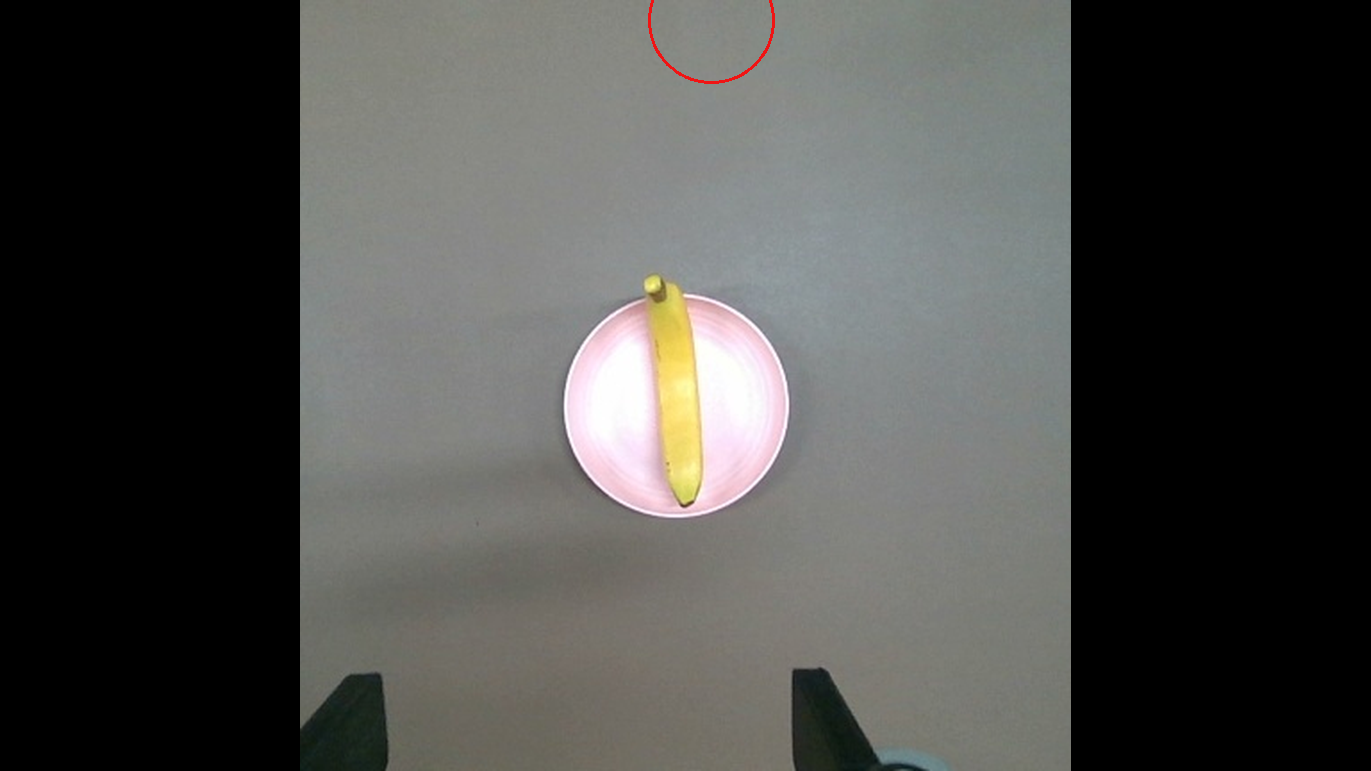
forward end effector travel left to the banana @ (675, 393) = 41.7 cm
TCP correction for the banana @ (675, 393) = 4.8 cm to the right and 4.3 cm up
